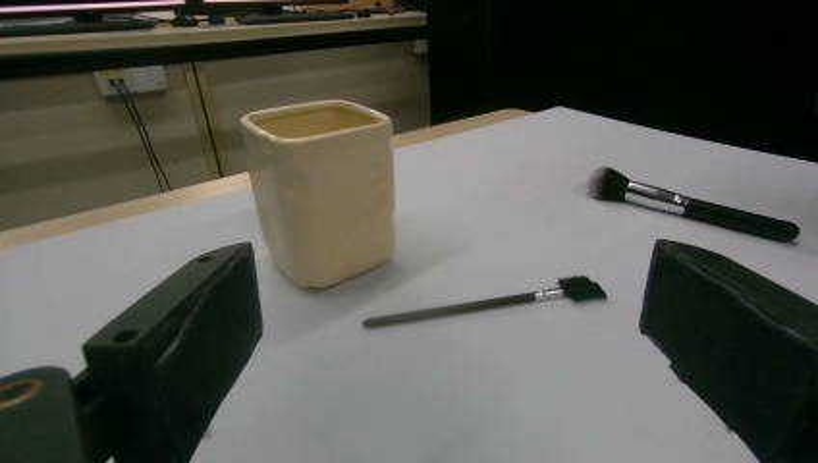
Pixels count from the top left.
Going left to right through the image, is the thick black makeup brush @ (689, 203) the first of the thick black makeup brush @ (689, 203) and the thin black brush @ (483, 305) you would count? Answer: no
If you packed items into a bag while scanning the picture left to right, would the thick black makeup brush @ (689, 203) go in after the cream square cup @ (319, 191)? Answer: yes
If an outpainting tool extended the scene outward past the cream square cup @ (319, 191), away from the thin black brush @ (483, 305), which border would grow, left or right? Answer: left
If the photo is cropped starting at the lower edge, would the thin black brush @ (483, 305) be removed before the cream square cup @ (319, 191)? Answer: yes
